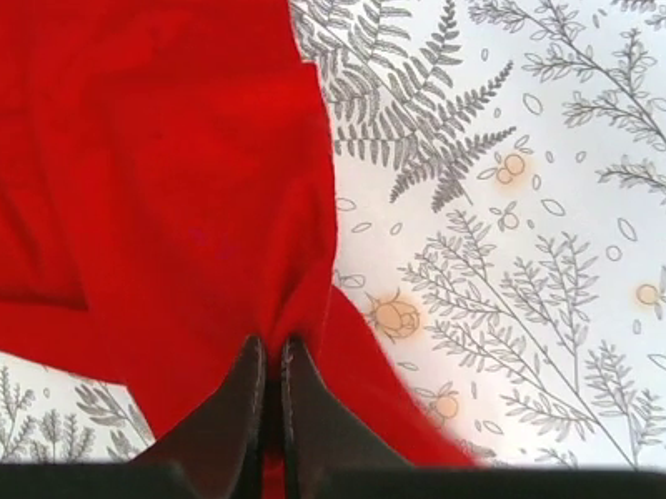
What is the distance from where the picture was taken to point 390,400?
10.94 inches

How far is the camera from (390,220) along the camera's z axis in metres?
0.29

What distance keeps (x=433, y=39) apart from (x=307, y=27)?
0.06m

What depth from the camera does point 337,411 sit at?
9.8 cm

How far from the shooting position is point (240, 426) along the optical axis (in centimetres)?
9.1

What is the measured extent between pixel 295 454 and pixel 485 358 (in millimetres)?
219

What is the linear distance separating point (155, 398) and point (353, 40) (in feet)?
0.58

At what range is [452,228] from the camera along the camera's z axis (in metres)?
0.29

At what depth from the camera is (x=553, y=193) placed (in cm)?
28.8

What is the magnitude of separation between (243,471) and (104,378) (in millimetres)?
234

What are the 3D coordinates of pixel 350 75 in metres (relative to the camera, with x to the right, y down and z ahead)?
(0.007, -0.077, 0.293)

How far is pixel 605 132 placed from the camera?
287 millimetres

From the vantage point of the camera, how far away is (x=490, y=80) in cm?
29.0

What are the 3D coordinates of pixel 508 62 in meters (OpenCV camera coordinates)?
(0.075, -0.080, 0.289)

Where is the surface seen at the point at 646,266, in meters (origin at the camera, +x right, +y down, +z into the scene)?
(0.132, 0.008, 0.286)

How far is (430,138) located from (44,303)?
187 mm

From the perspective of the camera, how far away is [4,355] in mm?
301

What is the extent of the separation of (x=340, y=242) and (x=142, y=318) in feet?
0.30
